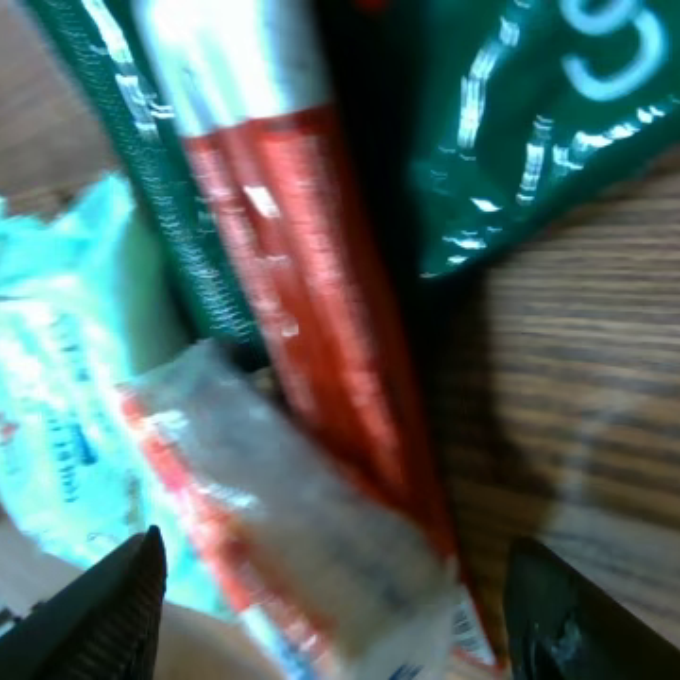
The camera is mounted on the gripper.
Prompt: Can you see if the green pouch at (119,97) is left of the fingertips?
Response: Yes.

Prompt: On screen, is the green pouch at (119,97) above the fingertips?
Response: Yes.

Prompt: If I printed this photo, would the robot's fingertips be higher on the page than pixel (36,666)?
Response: Yes.

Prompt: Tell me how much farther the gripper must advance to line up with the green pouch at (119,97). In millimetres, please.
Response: 59 millimetres.

